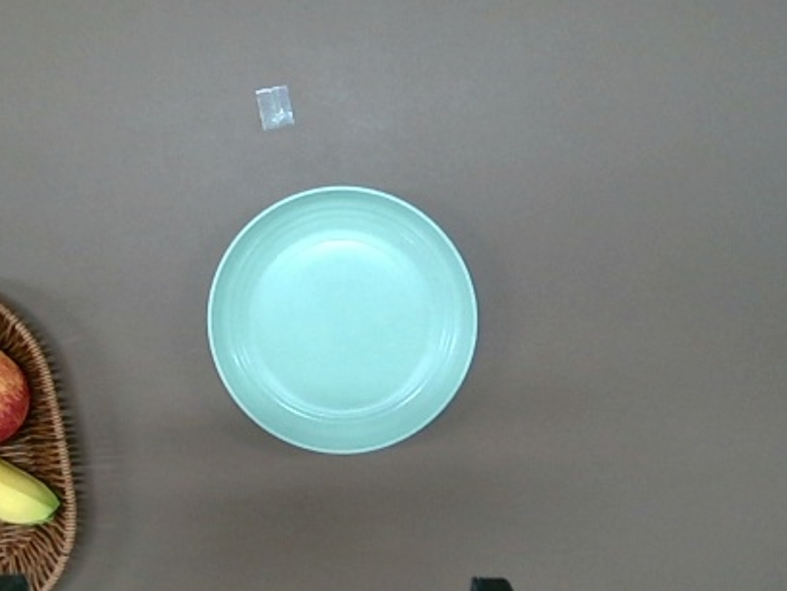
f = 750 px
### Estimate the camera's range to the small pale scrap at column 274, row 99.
56.0 centimetres.

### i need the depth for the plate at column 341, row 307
Its depth is about 56.7 centimetres.

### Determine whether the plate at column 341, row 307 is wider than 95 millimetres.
Yep

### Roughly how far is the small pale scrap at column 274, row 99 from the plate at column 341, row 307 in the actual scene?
roughly 16.4 centimetres

